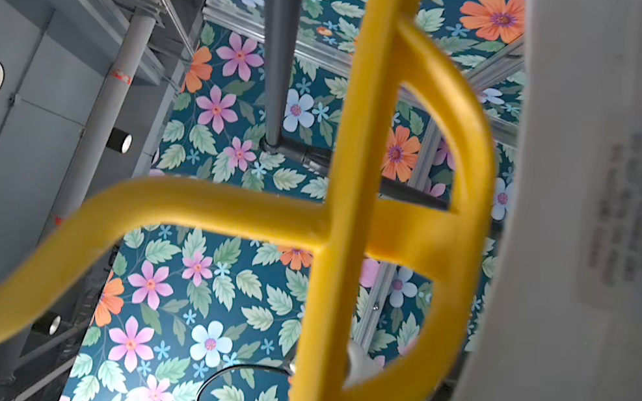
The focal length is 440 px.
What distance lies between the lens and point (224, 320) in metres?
0.902

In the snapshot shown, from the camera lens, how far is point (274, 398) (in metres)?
0.906

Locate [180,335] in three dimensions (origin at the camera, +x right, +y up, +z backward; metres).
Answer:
(-0.290, -0.258, -0.889)

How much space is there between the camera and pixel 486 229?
0.269 ft

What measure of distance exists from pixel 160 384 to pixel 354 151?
3.085 ft

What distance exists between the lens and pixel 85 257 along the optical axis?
73mm

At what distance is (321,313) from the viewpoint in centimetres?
7.4

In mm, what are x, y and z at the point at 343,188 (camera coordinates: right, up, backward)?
(4, 2, -74)

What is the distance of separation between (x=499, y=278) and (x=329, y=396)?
3.9 centimetres

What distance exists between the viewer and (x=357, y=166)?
0.074 m

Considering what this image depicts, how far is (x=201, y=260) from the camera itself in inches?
35.57

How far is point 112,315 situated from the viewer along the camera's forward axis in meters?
0.876

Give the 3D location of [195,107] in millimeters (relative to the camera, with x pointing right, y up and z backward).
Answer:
(-271, 188, -920)

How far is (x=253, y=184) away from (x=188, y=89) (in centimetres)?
23.9

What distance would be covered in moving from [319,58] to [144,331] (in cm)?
64.8

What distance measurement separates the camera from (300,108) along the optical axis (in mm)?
949

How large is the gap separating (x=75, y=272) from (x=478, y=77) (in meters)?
0.784
